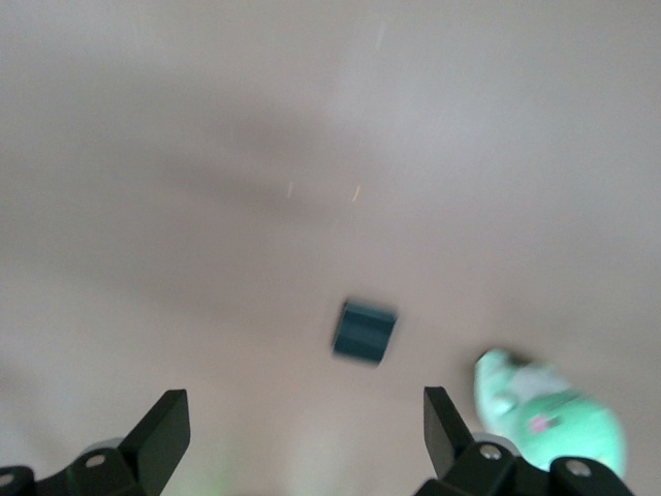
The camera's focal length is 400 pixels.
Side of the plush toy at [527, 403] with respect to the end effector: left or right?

The lateral correction needed for the plush toy at [527, 403] is to the right.

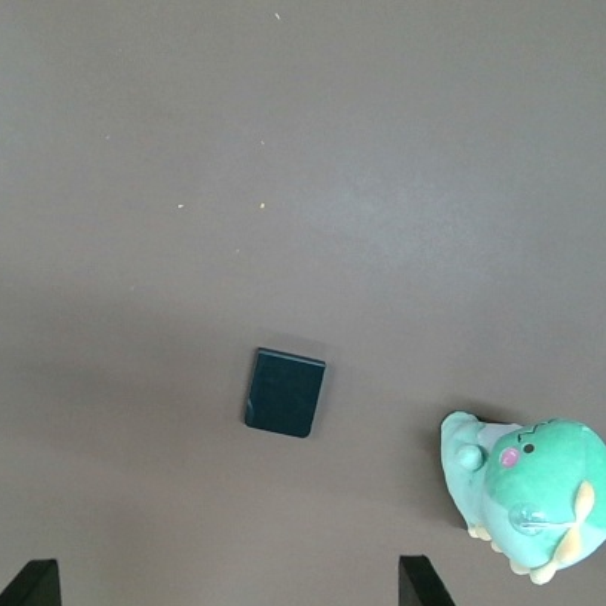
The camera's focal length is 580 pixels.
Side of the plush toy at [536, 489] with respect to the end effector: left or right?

The lateral correction needed for the plush toy at [536, 489] is to the right.

